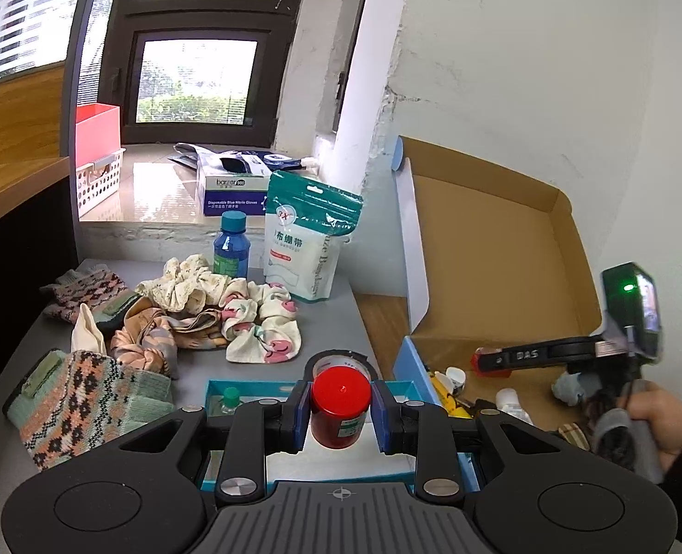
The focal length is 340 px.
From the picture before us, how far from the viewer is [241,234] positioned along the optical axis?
0.389m

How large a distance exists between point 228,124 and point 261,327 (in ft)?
3.650

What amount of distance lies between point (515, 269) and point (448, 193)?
0.148 meters

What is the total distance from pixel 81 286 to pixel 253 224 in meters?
0.256

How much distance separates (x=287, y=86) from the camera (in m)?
1.116

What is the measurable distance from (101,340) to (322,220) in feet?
0.877

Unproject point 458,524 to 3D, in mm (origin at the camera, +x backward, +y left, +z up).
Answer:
(-46, -20, -42)

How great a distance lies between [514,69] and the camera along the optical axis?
0.412 metres

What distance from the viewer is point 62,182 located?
0.328m

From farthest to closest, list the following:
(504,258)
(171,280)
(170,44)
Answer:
(170,44) → (504,258) → (171,280)

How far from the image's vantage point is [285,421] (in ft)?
0.317

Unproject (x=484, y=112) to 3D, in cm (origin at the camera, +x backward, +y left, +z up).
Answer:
(-44.5, -21.3, 25.1)

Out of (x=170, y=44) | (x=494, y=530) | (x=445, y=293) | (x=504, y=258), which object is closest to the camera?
(x=494, y=530)

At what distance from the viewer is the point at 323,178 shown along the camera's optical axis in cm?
83.1

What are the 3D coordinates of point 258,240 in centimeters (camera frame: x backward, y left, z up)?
(-46.5, 11.3, 5.1)

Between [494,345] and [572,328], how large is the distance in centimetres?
17.7

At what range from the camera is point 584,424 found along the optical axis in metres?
0.322

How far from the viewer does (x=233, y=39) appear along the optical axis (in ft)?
3.356

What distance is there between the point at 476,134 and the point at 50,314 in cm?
61.2

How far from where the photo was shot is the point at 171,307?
33.2 cm

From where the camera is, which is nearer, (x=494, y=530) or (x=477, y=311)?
(x=494, y=530)

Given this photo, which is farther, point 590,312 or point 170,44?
point 170,44

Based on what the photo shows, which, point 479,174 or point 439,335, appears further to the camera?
point 479,174
